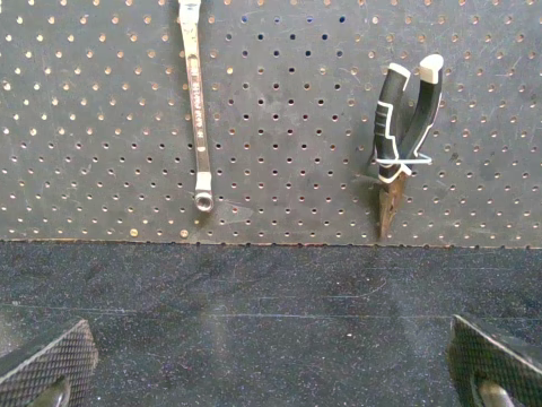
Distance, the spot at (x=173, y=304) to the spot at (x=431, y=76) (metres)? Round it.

around 0.27 m

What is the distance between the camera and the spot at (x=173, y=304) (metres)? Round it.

around 0.30 m

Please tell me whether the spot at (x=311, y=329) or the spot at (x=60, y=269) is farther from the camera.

the spot at (x=60, y=269)

